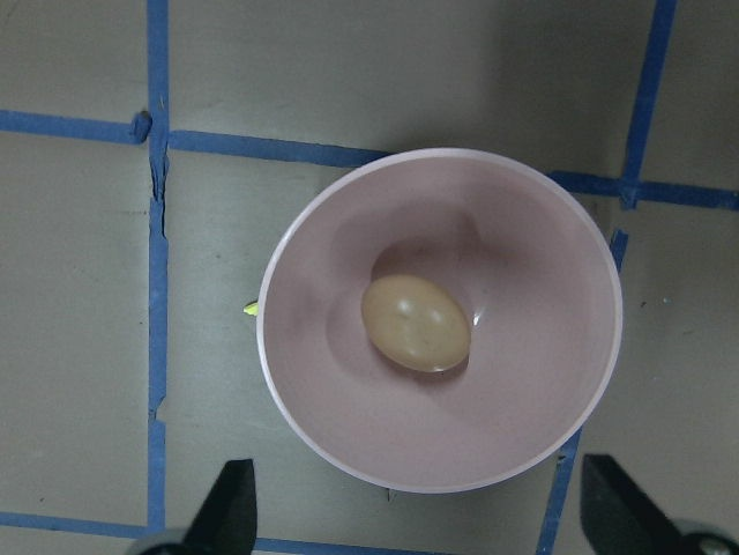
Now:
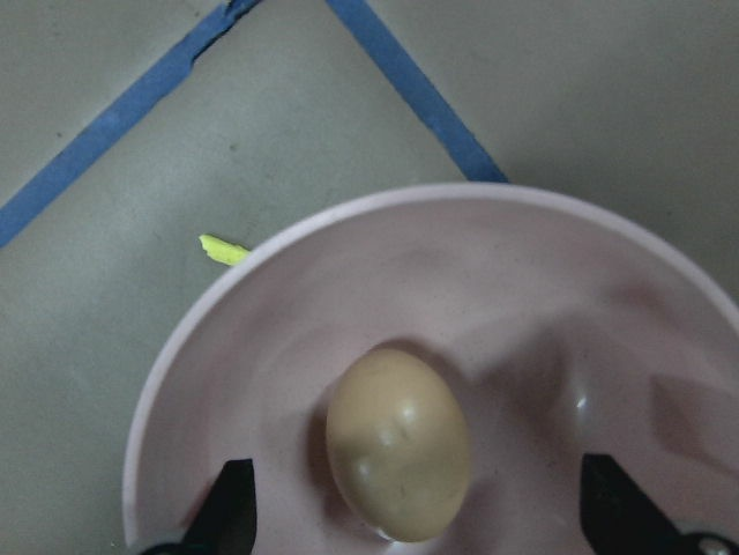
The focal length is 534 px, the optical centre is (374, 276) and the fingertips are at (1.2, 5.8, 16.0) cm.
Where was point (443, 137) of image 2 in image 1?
[306, 158]
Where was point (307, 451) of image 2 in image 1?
[383, 363]
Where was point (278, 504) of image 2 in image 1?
[391, 398]
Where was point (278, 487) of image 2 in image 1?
[384, 390]
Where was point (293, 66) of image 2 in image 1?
[208, 193]
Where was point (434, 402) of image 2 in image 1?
[412, 289]
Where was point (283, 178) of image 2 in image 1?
[253, 248]
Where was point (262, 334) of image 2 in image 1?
[305, 330]
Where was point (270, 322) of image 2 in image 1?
[303, 321]
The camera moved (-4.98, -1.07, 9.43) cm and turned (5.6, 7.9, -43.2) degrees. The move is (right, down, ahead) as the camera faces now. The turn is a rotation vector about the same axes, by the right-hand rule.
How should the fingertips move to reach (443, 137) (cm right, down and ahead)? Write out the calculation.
Match in image 1: (306, 158)
Lens distortion: small
Corrected for the turn = (306, 158) rotated by (-5.6, -7.9, 43.2) degrees = (320, 165)
Shift in x = 320 - 443 = -123 px
Pixels from centre = 320 - 374 = -54 px
Depth = (focal length * move right - pixels from centre * move ahead) / shift = (534 * (-4.98) - (-54) * 9.43) / (-123) = (-2659.32 - (-509.22)) / (-123) = -2150.1 / (-123) = 17.5 cm
Right of the camera = (x - centre x) * depth / focal length = (443 - 374) * 17.5 / 534 = 2.3 cm
Down from the camera = (y - centre y) * depth / focal length = (137 - 276) * 17.5 / 534 = -4.6 cm
From the fingertips = (right, down, depth) - fingertips = (2.3, -4.6, 17.5) - (1.2, 5.8, 16.0) = (1.1, -10.4, 1.5) cm
Would closing now pinch that exact spot? no
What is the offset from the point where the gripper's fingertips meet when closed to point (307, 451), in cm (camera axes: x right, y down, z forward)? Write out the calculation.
Match in image 1: (383, 363)
Lens distortion: small
Corrected for the turn = (383, 363) rotated by (-5.6, -7.9, 43.2) degrees = (232, 369)
Shift in y = 369 - 451 = -82 px
Pixels from centre = 369 - 276 = 93 px
Depth = (focal length * move down - pixels from centre * move ahead) / shift = (534 * (-1.07) - 93 * 9.43) / (-82) = (-571.38 - 876.99) / (-82) = -1448.37 / (-82) = 17.7 cm
Right of the camera = (x - centre x) * depth / focal length = (307 - 374) * 17.7 / 534 = -2.2 cm
Down from the camera = (y - centre y) * depth / focal length = (451 - 276) * 17.7 / 534 = 5.8 cm
From the fingertips = (right, down, depth) - fingertips = (-2.2, 5.8, 17.7) - (1.2, 5.8, 16.0) = (-3.4, 0.0, 1.7) cm
Would closing now pinch that exact spot? no
